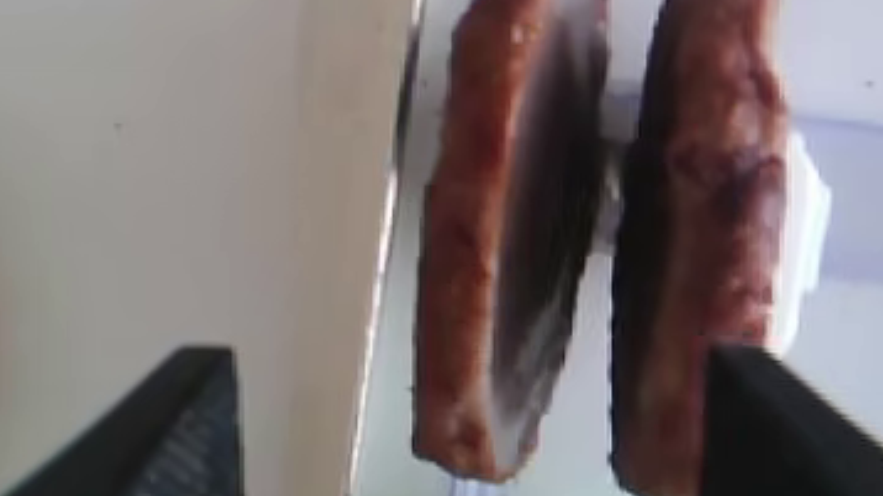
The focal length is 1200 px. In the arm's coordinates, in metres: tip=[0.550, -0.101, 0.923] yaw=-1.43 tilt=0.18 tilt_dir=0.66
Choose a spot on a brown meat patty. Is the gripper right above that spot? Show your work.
Brown meat patty: pixel (519, 178)
Going straight down, the gripper lands at: (497, 287)
Gap right in the picture: about 0.003 m
Gap up in the picture: about 0.013 m
Picture right, in the arm's axes = (cos(yaw), sin(yaw)) = (cos(-1.43), sin(-1.43)) = (0.140, -0.990)
Picture up, in the arm's axes = (-sin(yaw), cos(yaw)) = (0.990, 0.140)
Move = gap right * picture right + gap up * picture up = 0.003 * (0.140, -0.990) + 0.013 * (0.990, 0.140) = (0.013, -0.001) m
New position = tip + move = (0.550, -0.101) + (0.013, -0.001) = (0.563, -0.102) m
Length of the move = sqrt(0.013^2 + (-0.001)^2) = 0.013 m
Lined up (within 0.02 m)? 0.013 < 0.02, so yes
